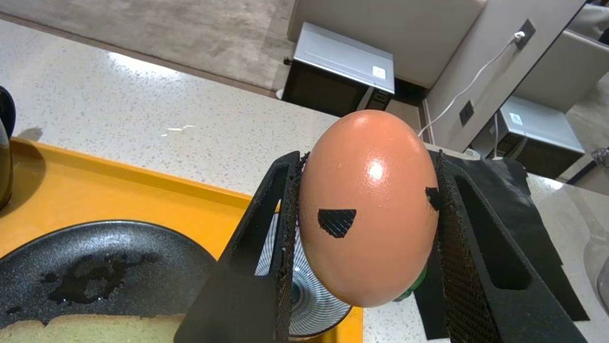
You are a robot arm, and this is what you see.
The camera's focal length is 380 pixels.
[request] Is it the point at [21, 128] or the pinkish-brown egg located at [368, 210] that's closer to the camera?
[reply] It looks like the pinkish-brown egg located at [368, 210] is nearer.
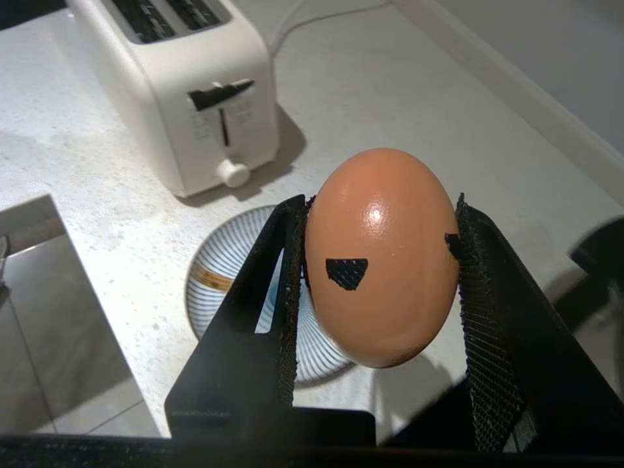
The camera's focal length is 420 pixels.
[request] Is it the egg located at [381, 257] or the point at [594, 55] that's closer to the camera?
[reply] It looks like the egg located at [381, 257] is nearer.
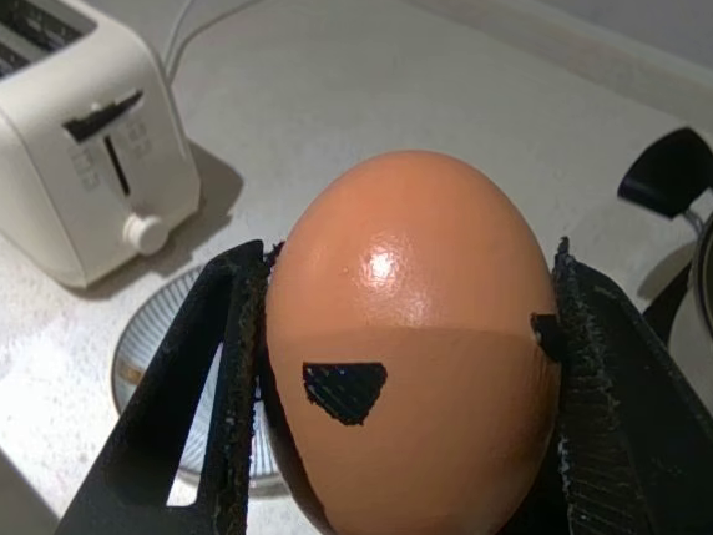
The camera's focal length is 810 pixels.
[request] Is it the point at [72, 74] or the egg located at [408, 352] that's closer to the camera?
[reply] It looks like the egg located at [408, 352] is nearer.
